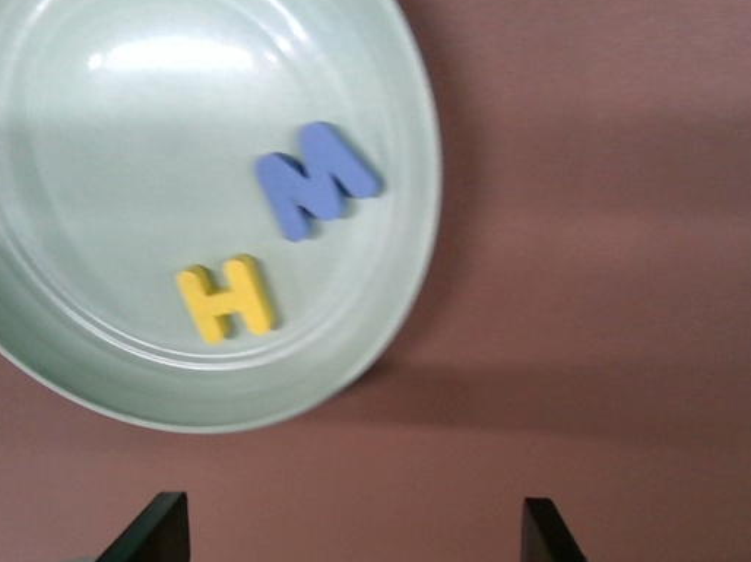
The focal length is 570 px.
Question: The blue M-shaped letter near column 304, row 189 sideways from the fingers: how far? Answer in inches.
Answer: Around 0.8 in left.

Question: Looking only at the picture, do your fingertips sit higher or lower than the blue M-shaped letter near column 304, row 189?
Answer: The fingertips are lower in the picture.

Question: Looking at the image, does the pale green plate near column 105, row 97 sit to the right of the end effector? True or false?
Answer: false

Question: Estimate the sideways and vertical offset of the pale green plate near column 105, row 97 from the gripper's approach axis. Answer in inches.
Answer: The gripper should go 3.7 in left and 5.3 in up.

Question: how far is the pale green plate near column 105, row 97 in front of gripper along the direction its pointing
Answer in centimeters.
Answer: Roughly 5.0 cm ahead of the tips.

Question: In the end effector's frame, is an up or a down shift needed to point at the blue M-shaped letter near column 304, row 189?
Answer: Move the gripper up.

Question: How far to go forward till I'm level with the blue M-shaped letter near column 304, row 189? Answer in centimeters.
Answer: 4.1 cm along the approach axis.

